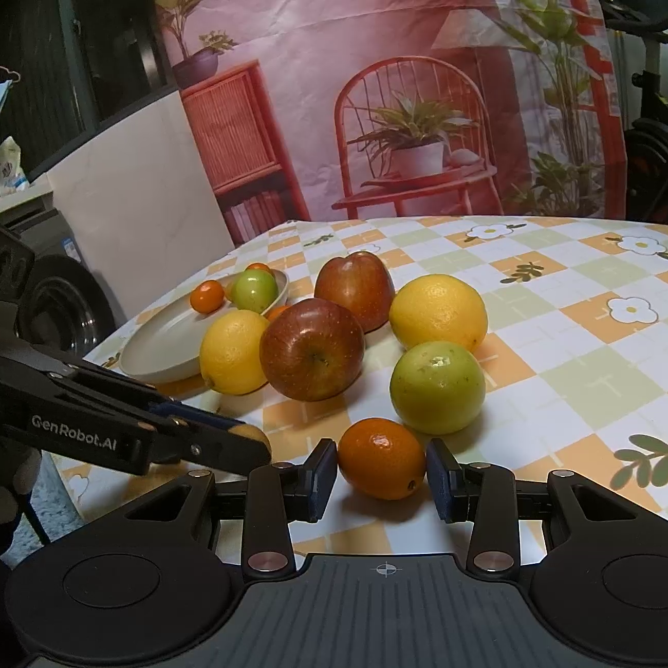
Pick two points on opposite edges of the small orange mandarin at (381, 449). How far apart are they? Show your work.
Physical size ≈ 3.2 cm
Edge pixels: (381, 418), (381, 500)
Size in the image = 500 − 418 = 82 px
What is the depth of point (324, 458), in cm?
12.3
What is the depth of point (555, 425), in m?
0.179
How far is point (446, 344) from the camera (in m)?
0.186
